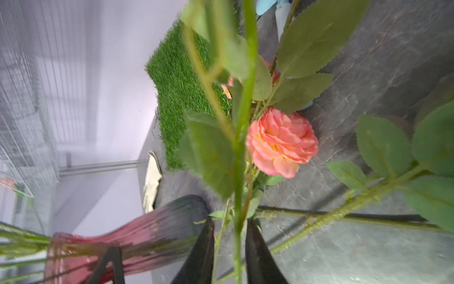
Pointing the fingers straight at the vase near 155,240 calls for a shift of 117mm left and 160mm down.
